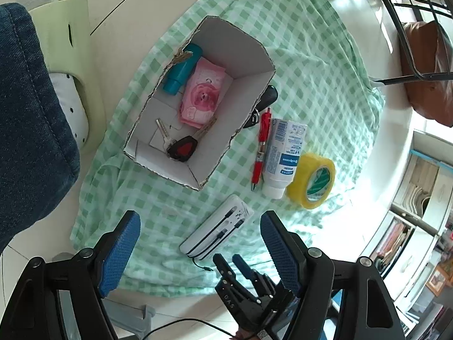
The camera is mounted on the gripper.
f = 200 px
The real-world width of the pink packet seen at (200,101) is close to 4.7 cm.
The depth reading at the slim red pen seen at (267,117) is 30.9 cm.
